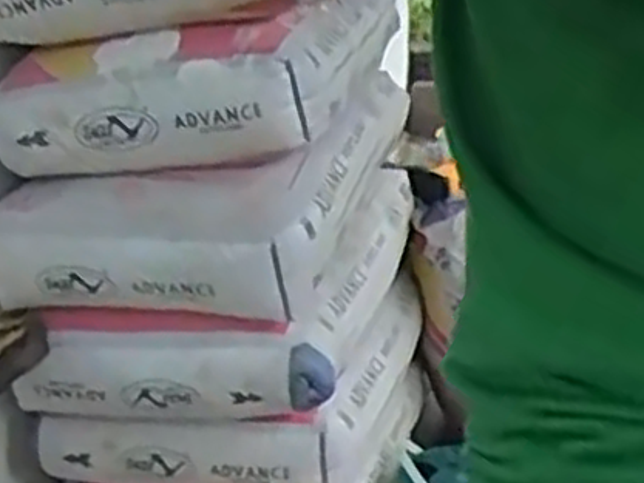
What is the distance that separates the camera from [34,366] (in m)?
1.193

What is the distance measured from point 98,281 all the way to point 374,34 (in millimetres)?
475

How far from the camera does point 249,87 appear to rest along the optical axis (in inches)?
42.05

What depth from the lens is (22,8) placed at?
106.3 cm

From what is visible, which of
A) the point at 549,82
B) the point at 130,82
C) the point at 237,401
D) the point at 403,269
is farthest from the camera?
the point at 403,269

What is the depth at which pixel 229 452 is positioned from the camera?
1.223 m

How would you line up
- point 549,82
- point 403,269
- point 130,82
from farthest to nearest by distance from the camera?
point 403,269 > point 130,82 > point 549,82

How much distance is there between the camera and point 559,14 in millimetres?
253

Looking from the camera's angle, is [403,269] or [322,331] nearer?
[322,331]

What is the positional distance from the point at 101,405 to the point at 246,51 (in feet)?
1.432

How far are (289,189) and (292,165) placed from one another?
2.5 centimetres

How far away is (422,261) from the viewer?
152.4 centimetres

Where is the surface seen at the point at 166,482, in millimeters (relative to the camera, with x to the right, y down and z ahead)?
(-183, 283, 1272)

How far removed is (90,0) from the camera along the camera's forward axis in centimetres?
106.1

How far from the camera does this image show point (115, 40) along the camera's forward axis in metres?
1.100

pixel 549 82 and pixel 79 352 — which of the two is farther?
pixel 79 352

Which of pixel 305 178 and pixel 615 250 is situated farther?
pixel 305 178

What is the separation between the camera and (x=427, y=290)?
154.3cm

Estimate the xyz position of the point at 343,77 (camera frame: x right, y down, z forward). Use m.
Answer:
(0.024, -0.181, 1.191)

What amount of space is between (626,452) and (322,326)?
2.979 feet

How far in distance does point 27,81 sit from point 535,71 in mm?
929

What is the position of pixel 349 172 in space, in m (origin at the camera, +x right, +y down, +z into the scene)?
(0.033, -0.081, 1.262)

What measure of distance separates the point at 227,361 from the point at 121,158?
23.9 cm
